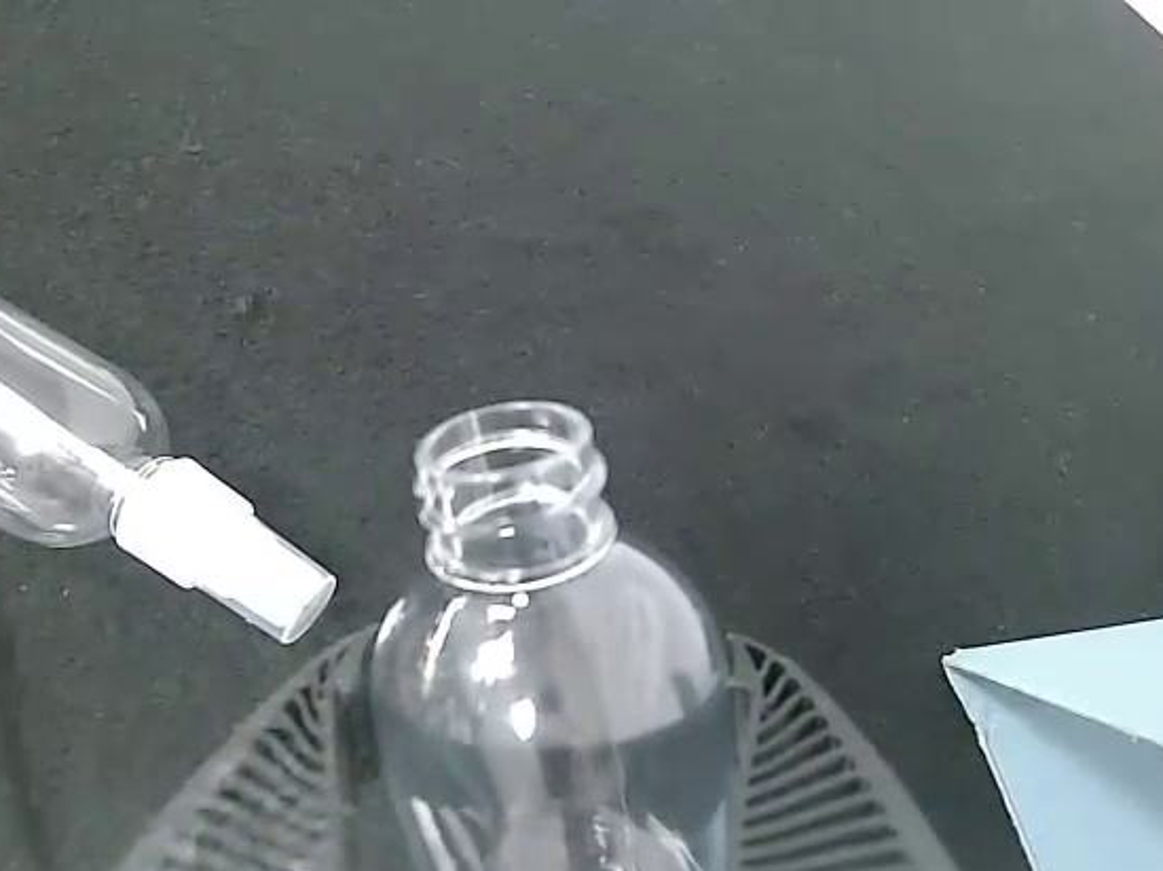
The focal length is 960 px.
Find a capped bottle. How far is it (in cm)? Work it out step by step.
Position in the image: (34, 432)
Edges: (43, 546), (140, 385)
Span in pixels = sqrt((140 - 43)^2 + (546 - 385)^2) = 188 px
Real span: about 4.0 cm
Depth = focal length * real span / span in pixels = 960 * 4.0 / 188 = 20.4 cm
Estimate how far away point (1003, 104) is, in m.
0.30
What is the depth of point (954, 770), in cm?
20.7
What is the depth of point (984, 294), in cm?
26.6
